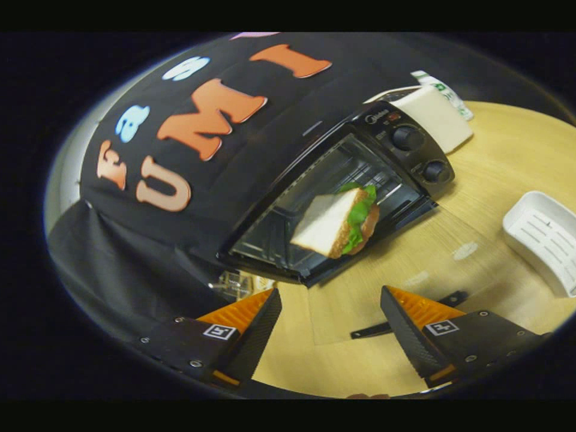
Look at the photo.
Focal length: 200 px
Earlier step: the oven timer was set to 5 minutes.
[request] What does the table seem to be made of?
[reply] The table seems to be made of light-coloured wood.
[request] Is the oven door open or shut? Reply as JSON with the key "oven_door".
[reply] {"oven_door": "open"}
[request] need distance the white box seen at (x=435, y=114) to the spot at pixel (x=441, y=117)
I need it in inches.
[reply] about 0.6 in
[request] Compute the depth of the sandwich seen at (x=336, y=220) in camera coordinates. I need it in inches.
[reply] about 9.2 in
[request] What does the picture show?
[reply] A gripper's two orange and black fingers face a sandwich in front of a black toaster oven on a light wooden table, with large letters on a dark cloth behind.
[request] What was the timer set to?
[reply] The timer was set to 5 minutes.
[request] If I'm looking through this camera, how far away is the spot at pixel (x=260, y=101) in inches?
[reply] about 23.6 in
